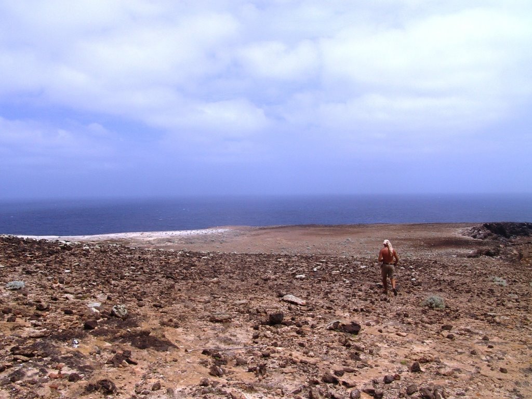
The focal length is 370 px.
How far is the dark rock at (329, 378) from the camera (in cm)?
519.1
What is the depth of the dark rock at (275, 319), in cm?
728.9
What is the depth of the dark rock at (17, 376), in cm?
425.8
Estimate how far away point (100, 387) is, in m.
4.305
